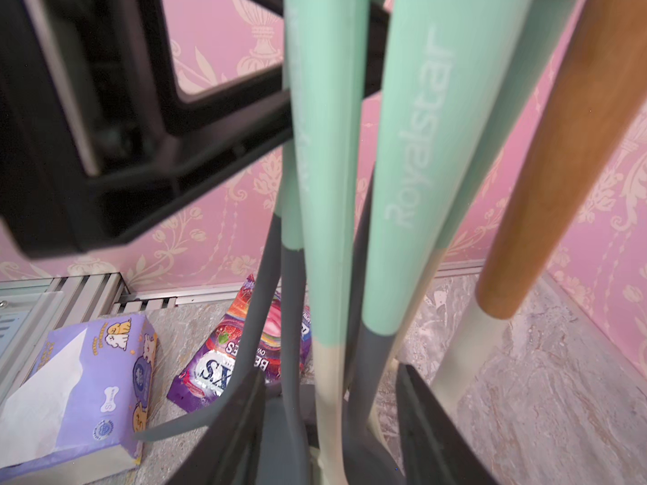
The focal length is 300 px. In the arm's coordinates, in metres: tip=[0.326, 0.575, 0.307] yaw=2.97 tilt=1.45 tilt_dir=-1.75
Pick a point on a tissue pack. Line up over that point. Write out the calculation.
Tissue pack: pixel (97, 449)
Where the gripper would land: (330, 383)
Gap right in the image ≈ -0.182 m
Gap up in the image ≈ 0.060 m (as if seen from straight overhead; perspective puts the point's pixel below the landing spot)
Image right, in the arm's axes = (cos(yaw), sin(yaw)) = (cos(2.97), sin(2.97)) = (-0.985, 0.171)
Image up, in the arm's axes = (-sin(yaw), cos(yaw)) = (-0.171, -0.985)
Move = gap right × image right + gap up × image up = -0.182 × (-0.985, 0.171) + 0.060 × (-0.171, -0.985) = (0.169, -0.090) m
Goal = tip + move = (0.326, 0.575) + (0.169, -0.090) = (0.495, 0.485) m
Length of the move = √(0.169² + (-0.090)²) = 0.191 m
Lined up to begin with (within 0.02 m)? 0.191 ≥ 0.02, so no
